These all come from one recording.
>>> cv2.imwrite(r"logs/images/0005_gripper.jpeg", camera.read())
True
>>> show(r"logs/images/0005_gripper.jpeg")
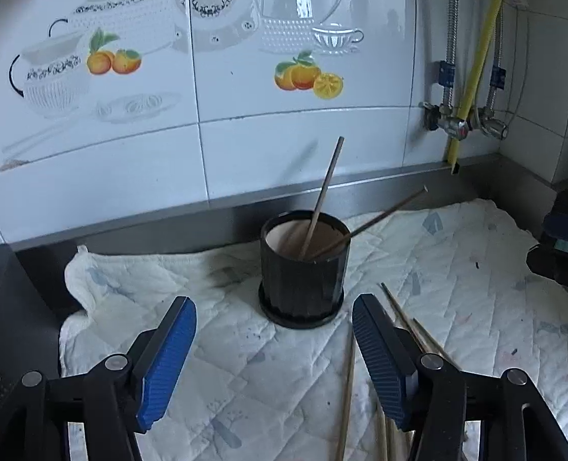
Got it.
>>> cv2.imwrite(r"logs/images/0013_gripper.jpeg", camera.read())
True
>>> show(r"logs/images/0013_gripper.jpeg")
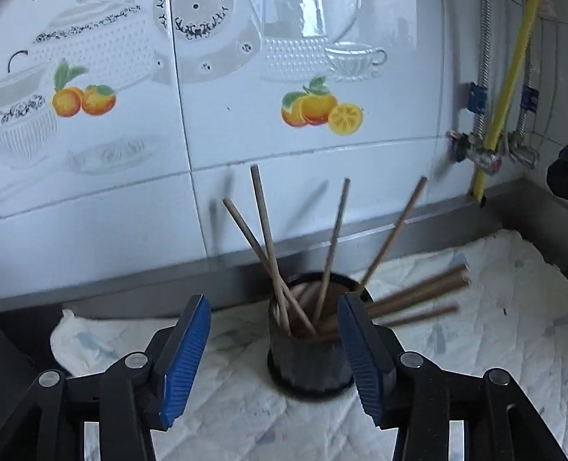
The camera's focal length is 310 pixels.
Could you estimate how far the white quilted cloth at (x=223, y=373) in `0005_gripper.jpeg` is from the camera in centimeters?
32.3
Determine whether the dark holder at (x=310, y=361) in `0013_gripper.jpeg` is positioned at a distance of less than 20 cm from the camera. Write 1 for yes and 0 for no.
0
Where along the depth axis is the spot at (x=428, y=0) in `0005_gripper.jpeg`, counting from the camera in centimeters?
35.5
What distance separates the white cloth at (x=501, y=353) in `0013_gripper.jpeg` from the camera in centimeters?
33.1
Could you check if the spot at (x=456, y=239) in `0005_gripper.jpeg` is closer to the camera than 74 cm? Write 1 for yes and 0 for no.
1
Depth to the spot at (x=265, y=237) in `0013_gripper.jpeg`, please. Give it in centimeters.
30.9
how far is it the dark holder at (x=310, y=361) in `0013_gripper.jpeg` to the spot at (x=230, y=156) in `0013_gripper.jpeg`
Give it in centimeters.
21.9
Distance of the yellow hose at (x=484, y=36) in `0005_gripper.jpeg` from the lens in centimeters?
35.8
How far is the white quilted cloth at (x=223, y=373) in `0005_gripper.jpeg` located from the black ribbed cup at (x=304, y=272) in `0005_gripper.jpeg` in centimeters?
14.8
